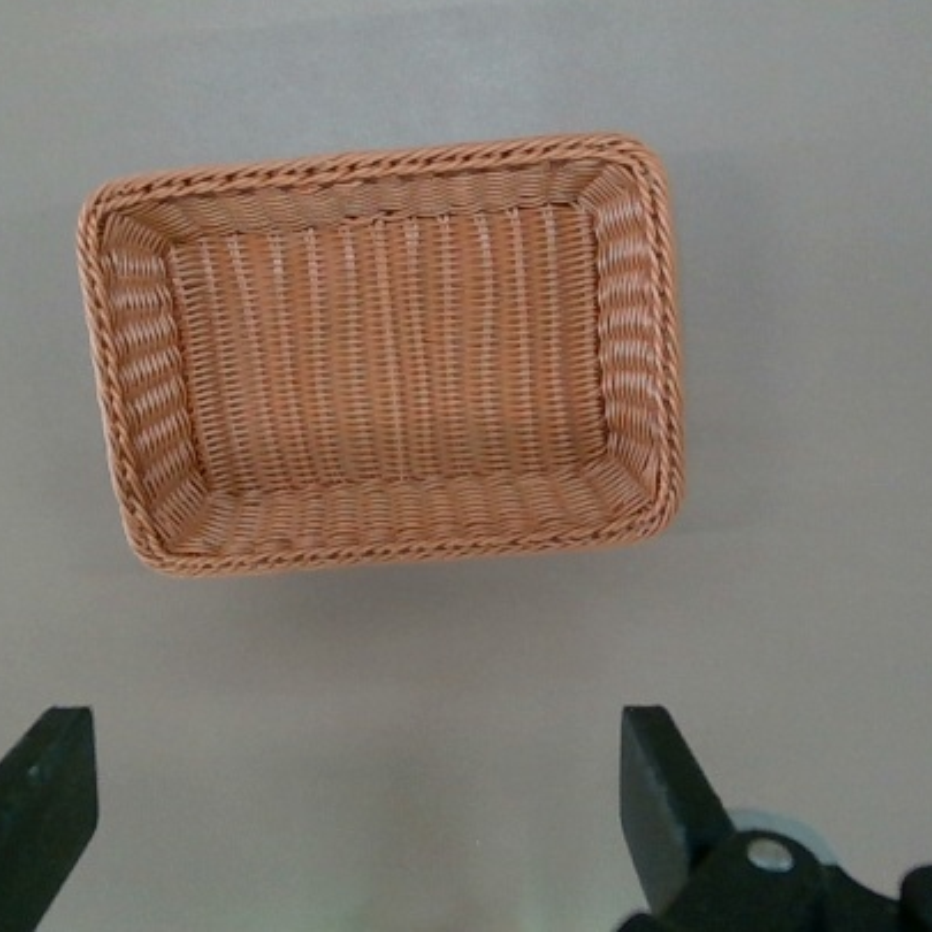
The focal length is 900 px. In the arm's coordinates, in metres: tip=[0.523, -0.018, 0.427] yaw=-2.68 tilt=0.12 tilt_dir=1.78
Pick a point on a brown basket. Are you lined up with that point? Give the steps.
Brown basket: at (406, 355)
Where the gripper would land: (420, 353)
Offset right in the picture ≈ -0.008 m
Offset up in the picture ≈ -0.001 m
Picture right, in the arm's axes = (cos(yaw), sin(yaw)) = (cos(-2.68), sin(-2.68)) = (-0.895, -0.445)
Picture up, in the arm's axes = (-sin(yaw), cos(yaw)) = (0.445, -0.895)
Move = offset right × picture right + offset up × picture up = -0.008 × (-0.895, -0.445) + (-0.001) × (0.445, -0.895) = (0.007, 0.004) m
New position = tip + move = (0.523, -0.018) + (0.007, 0.004) = (0.530, -0.014) m
Length of the move = √(0.007² + 0.004²) = 0.008 m
Lined up (within 0.02 m)? 0.008 < 0.02, so yes
